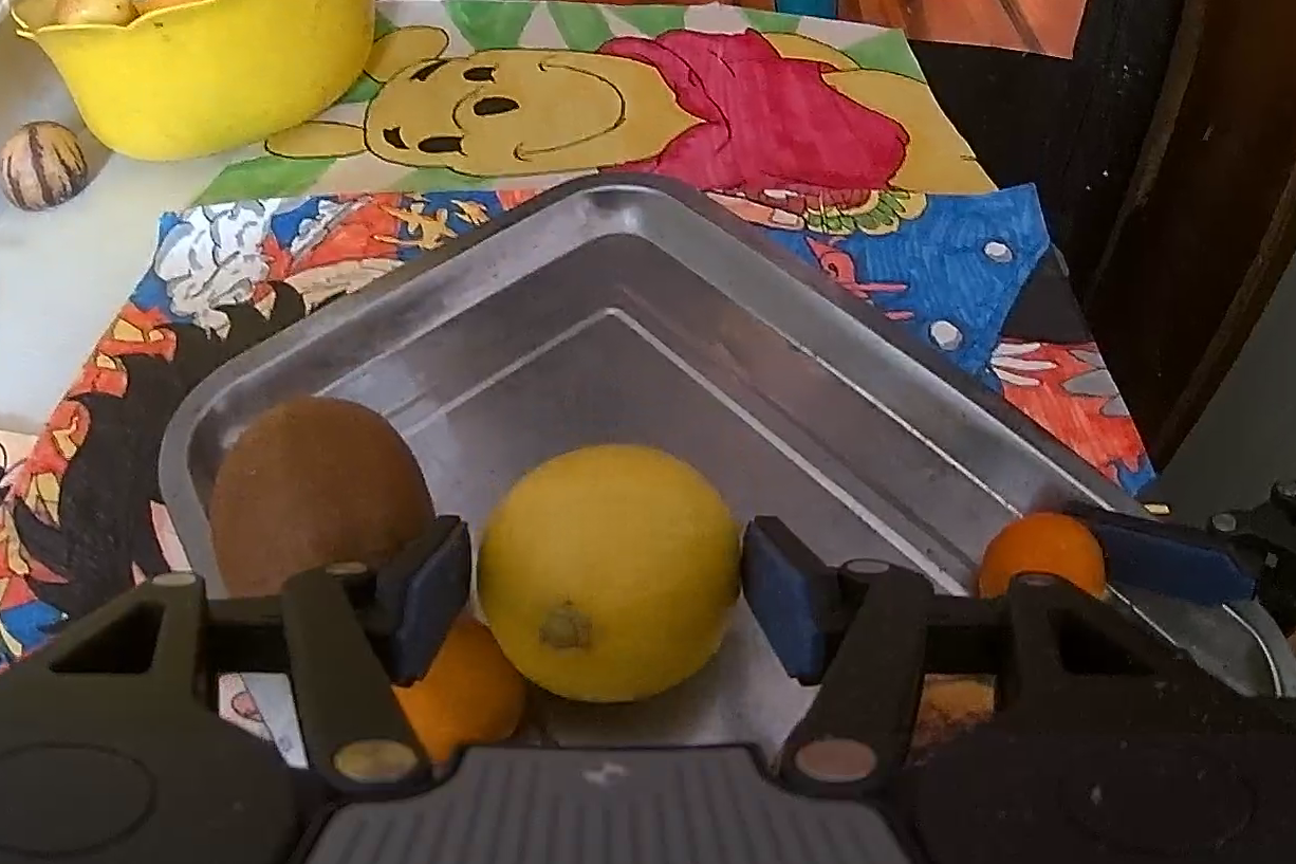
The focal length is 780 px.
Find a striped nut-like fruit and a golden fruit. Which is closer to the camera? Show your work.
Striped nut-like fruit: at (44, 169), depth ~ 32.1 cm
Golden fruit: at (608, 566), depth ~ 12.2 cm
Depths: 12.2 < 32.1
Answer: golden fruit
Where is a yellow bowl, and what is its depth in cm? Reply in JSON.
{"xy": [232, 69], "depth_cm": 30.9}
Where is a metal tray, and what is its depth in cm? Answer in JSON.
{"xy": [613, 312], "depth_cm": 25.8}
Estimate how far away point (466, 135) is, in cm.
37.3
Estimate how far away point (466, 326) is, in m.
0.255
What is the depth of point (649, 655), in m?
0.126
